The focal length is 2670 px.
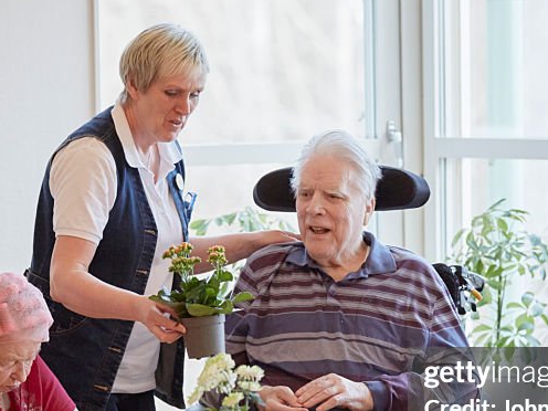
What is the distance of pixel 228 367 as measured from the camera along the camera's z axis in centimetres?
533

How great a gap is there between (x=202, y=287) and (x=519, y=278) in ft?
11.0

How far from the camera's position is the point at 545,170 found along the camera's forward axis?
29.7 ft

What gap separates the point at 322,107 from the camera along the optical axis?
9.76 meters

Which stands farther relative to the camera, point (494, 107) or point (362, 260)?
point (494, 107)

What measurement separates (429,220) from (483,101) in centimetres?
59

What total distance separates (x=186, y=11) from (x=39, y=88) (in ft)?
2.72

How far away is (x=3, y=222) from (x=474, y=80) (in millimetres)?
1932

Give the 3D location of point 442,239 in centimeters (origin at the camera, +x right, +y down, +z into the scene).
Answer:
(62, 12, 989)

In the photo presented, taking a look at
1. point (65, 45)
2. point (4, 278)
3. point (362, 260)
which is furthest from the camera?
point (65, 45)

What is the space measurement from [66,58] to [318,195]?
207cm

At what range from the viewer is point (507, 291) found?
9292 millimetres

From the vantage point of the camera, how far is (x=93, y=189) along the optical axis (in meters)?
6.53

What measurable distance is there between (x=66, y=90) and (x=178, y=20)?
26.6 inches

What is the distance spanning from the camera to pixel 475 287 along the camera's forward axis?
7345 millimetres

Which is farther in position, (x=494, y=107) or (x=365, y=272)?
(x=494, y=107)

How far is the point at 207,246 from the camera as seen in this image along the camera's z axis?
7285mm

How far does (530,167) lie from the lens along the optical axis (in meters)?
9.18

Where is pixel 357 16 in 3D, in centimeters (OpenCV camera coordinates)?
(31, -70, 986)

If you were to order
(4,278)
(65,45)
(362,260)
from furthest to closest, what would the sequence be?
(65,45) → (362,260) → (4,278)

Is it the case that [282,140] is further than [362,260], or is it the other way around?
[282,140]

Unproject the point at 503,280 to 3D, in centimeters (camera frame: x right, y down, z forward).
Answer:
(77, 25, 899)

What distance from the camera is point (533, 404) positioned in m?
9.54
